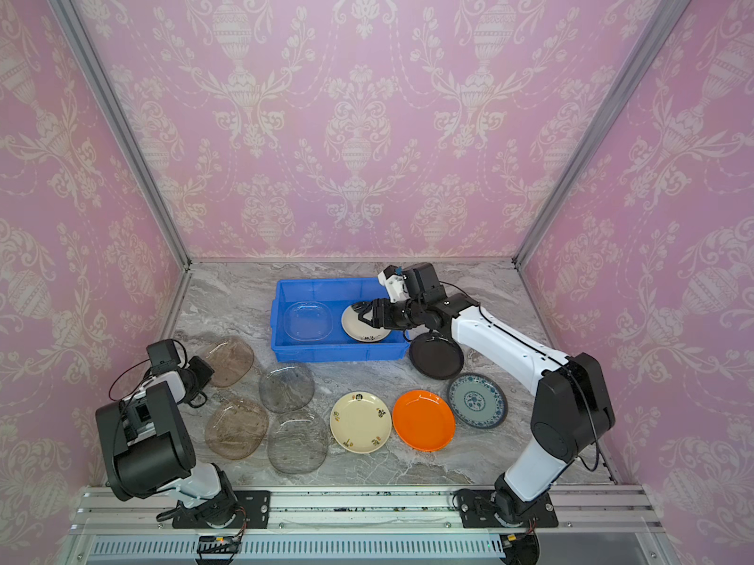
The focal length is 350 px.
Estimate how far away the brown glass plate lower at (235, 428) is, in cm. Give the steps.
Actual size ≈ 16.1 cm
Endpoints: (204, 421), (266, 435)
Size in the image = sqrt((266 - 204)^2 + (435 - 421)^2) = 64 px
Distance = focal length * actual size / size in the image = 350 * 16.1 / 64 = 88.0 cm
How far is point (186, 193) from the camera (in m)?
1.069
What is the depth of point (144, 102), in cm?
86.9
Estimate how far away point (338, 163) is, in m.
0.988
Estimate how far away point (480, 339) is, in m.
0.579
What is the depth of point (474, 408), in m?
0.893
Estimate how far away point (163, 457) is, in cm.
45.4
